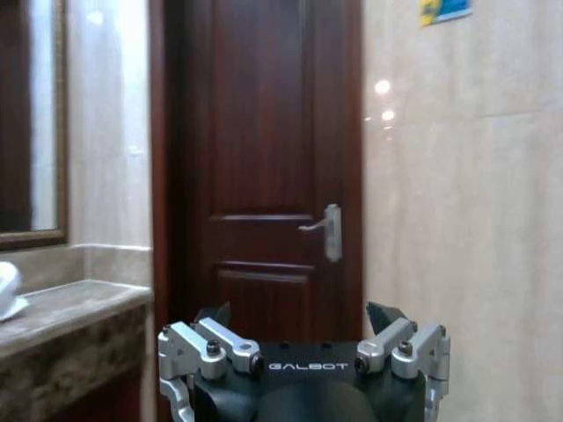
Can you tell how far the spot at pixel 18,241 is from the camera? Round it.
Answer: 98 centimeters
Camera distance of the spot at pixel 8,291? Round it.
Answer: 79 centimeters
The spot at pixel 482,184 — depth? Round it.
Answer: 74 centimeters
